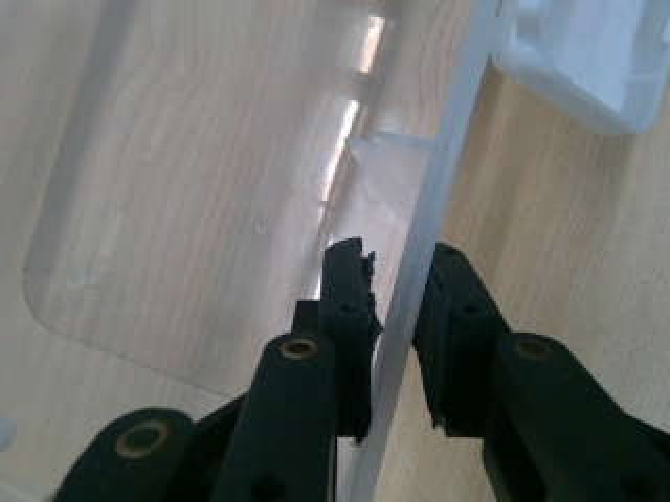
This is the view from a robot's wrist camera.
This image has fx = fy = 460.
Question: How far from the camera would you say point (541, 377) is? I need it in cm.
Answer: 6.4 centimeters

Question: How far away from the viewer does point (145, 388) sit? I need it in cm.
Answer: 20.0 centimeters

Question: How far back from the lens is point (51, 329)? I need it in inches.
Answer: 8.3 inches

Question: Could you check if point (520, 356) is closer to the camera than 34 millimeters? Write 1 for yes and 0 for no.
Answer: 0

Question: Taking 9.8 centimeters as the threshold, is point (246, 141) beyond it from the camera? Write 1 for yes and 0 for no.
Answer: 1

